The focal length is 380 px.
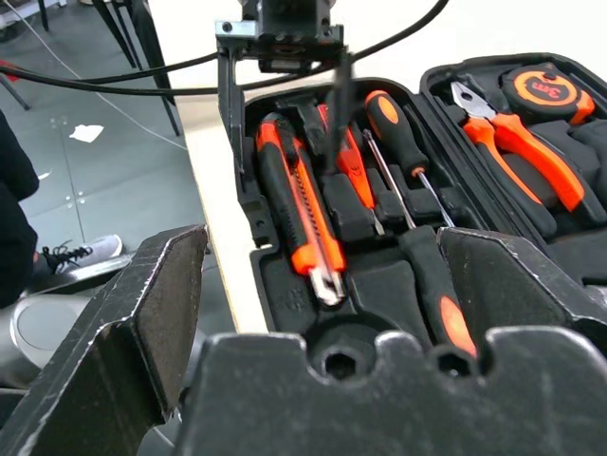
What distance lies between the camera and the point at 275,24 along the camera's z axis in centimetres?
21.5

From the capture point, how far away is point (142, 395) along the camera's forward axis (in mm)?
64

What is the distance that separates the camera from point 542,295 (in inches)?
2.49

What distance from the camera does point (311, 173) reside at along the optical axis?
24.7 centimetres

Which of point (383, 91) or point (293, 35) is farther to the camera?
point (383, 91)

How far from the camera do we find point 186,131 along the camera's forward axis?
312 mm

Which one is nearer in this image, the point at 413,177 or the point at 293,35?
the point at 293,35

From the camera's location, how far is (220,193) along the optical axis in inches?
10.54

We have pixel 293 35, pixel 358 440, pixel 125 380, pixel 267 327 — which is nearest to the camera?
pixel 358 440

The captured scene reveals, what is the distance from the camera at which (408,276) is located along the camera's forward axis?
0.204m

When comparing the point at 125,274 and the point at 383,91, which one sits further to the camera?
the point at 383,91

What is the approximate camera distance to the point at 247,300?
0.720ft

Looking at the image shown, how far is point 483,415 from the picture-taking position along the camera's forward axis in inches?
1.60

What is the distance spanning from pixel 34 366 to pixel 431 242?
0.337 m

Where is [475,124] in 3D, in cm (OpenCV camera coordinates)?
(12.3, -7.1, 26.9)

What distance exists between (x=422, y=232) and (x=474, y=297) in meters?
0.135

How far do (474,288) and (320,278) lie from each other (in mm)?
121

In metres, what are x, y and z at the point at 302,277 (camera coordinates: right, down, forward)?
(0.000, 0.029, 0.206)

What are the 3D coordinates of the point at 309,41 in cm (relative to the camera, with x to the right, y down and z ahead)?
(0.4, -10.8, 22.2)

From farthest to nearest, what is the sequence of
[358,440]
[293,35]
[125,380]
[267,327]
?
[293,35]
[267,327]
[125,380]
[358,440]

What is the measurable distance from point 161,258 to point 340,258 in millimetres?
148

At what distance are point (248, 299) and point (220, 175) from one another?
0.103m

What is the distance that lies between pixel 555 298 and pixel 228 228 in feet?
0.688
